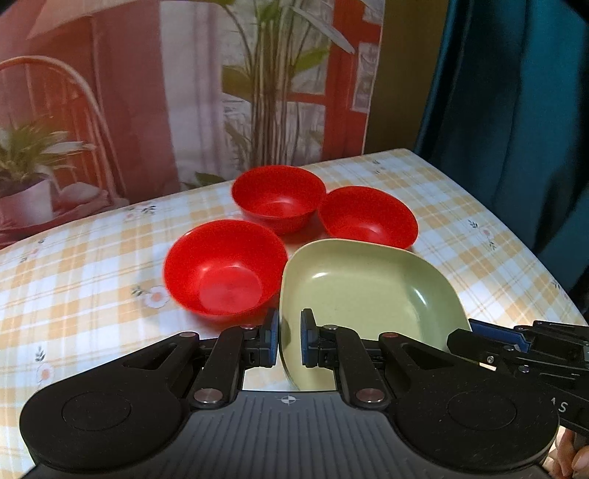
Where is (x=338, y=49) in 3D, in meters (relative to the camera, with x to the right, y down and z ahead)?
(0.079, -0.331, 0.374)

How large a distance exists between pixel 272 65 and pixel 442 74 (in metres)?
0.421

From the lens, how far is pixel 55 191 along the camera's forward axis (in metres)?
0.365

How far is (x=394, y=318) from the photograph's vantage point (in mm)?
197

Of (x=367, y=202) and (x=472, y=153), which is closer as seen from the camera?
(x=367, y=202)

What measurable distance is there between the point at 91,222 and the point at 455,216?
0.555 m

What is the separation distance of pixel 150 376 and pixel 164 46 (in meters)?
0.422

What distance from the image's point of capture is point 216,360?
0.246ft

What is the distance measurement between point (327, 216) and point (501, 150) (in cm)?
36.2

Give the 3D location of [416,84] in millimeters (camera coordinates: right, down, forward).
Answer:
(282, -370, 505)

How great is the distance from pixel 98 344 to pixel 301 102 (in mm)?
458

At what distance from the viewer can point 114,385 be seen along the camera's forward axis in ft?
0.187

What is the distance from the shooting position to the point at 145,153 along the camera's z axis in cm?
40.8

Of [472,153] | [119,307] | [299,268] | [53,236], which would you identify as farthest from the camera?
[472,153]

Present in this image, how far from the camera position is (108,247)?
30.5cm

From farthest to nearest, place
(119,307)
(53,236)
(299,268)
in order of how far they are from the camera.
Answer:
(53,236) > (119,307) > (299,268)

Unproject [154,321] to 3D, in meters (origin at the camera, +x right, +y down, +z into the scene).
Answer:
(-0.131, 0.070, 0.239)

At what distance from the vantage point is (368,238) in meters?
0.325

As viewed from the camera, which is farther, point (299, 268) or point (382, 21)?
point (382, 21)

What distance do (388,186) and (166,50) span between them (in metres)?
0.407

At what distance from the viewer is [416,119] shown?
0.591 metres

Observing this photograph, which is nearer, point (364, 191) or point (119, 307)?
point (119, 307)

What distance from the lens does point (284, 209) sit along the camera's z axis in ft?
1.192
